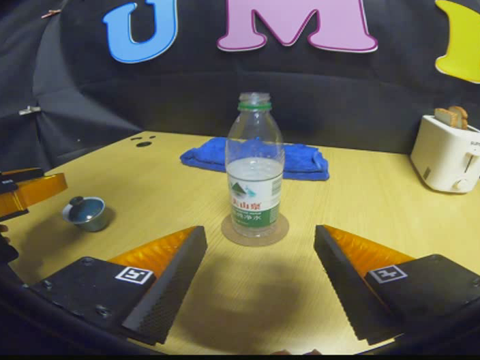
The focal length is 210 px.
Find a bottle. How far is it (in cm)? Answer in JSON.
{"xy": [254, 142], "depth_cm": 20.1}
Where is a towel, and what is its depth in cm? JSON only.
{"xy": [305, 166], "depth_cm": 43.7}
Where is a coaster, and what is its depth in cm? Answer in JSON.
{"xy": [269, 237], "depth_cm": 26.1}
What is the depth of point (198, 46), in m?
0.447
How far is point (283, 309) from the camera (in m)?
0.153
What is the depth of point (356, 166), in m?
0.458
